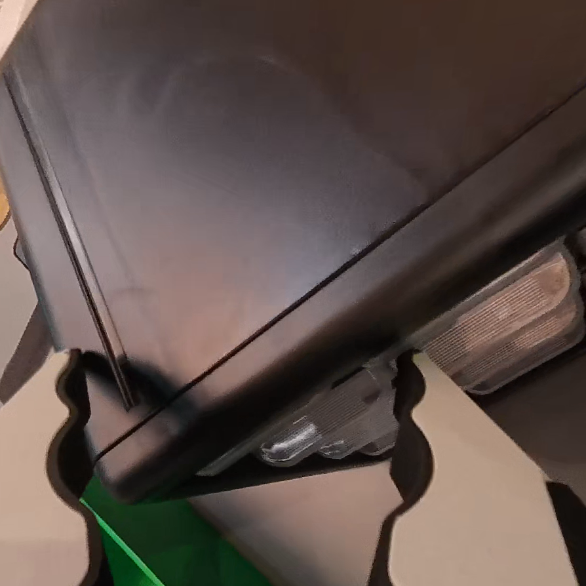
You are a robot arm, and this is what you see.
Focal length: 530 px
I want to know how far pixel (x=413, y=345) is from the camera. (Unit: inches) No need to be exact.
approx. 5 inches
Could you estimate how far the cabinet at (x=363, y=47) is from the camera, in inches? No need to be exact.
approx. 5 inches
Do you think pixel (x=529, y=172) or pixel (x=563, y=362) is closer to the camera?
pixel (x=529, y=172)
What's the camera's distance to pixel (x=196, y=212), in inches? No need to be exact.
approx. 5 inches
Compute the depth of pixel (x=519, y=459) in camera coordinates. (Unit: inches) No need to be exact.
approx. 4 inches
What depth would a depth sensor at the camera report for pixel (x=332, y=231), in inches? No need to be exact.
approx. 5 inches
